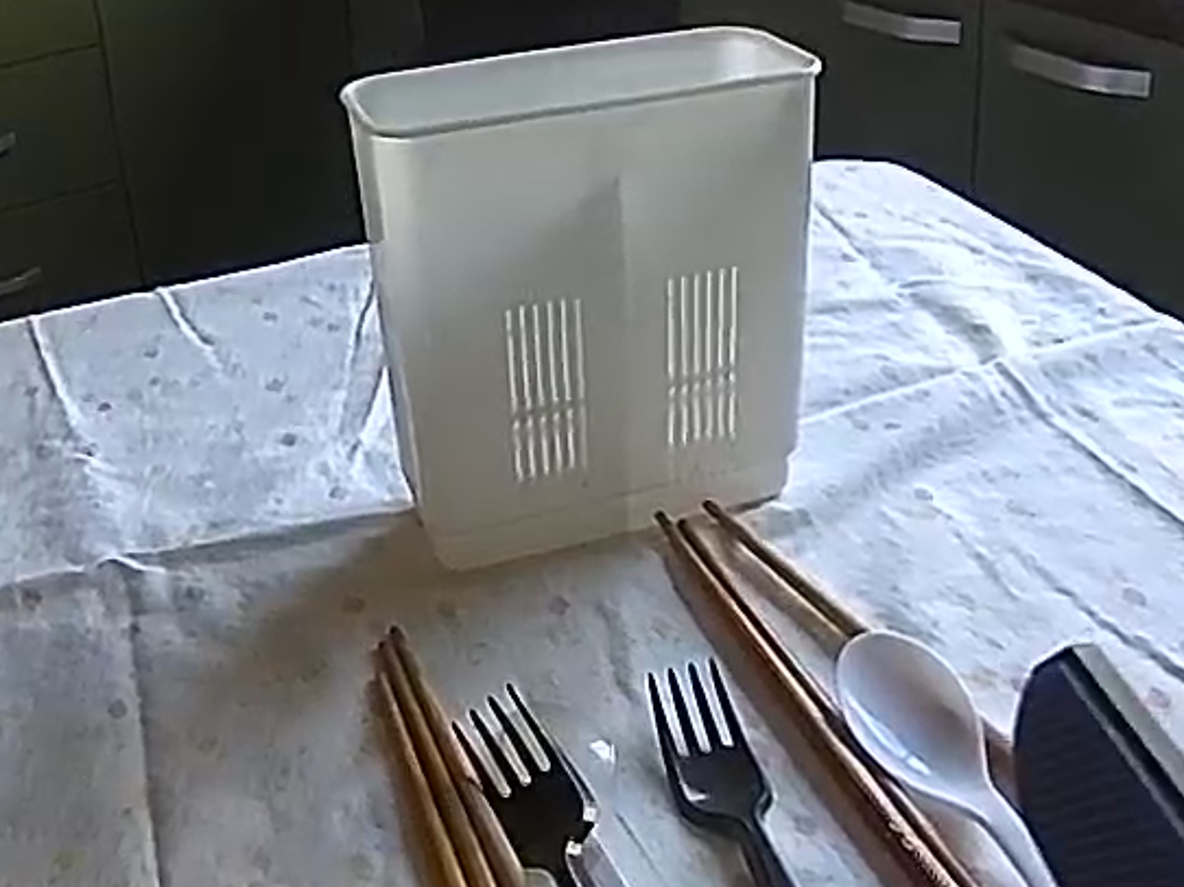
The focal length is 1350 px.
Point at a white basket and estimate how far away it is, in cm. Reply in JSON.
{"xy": [584, 226], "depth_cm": 40.5}
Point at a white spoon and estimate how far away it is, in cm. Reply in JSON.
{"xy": [912, 717], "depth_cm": 35.7}
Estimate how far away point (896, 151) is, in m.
1.099
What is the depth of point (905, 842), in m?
0.315
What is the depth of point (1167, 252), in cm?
85.7
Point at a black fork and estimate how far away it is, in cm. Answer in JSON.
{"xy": [536, 796], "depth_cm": 34.4}
